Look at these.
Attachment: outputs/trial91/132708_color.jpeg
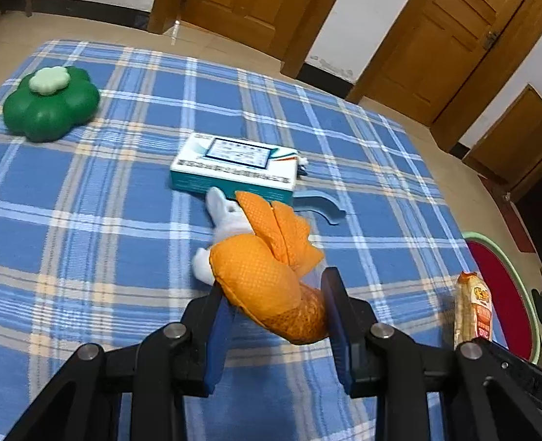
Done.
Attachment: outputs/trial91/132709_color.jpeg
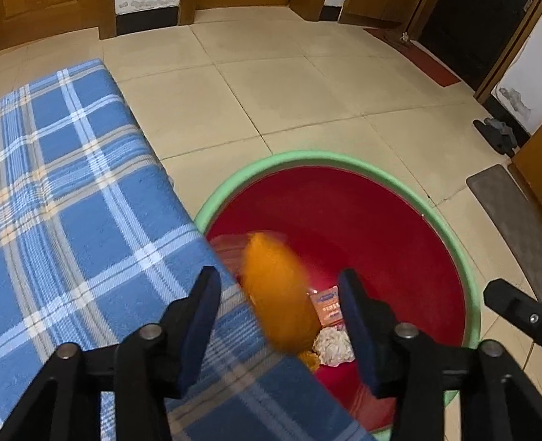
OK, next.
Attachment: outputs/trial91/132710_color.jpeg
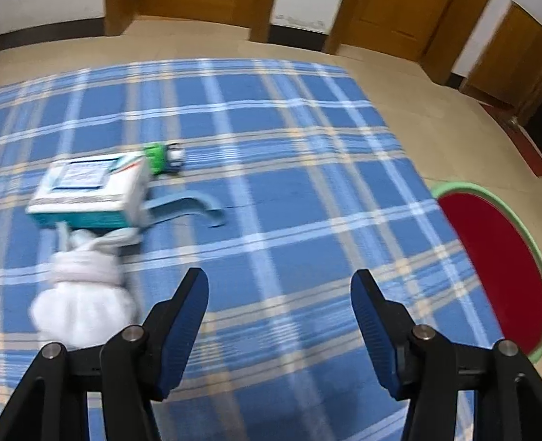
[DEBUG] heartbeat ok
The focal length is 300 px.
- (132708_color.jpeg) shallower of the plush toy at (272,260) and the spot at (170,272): the plush toy at (272,260)
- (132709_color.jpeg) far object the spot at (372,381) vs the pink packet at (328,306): the pink packet at (328,306)
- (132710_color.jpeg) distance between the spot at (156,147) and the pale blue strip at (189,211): 0.057 metres
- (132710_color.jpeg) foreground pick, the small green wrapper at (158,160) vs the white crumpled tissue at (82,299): the white crumpled tissue
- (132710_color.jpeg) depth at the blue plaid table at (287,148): 0.263 metres
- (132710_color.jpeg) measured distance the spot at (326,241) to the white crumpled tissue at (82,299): 0.167 metres
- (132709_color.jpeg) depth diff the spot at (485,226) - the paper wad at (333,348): 0.646 metres
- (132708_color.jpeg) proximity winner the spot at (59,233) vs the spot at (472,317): the spot at (59,233)
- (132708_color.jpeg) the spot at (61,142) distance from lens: 0.194 metres
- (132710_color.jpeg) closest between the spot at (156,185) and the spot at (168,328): the spot at (168,328)
